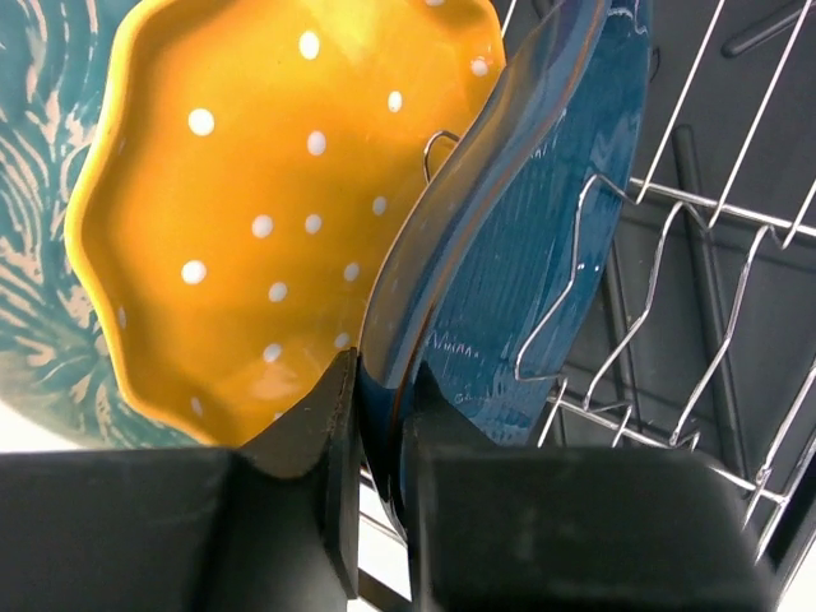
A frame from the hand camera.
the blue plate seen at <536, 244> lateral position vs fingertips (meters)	0.051 to the right
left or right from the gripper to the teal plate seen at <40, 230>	left
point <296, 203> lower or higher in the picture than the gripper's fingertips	higher
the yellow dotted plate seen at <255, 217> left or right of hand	left
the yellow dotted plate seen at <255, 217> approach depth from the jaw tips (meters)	0.049
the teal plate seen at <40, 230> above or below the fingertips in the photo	above
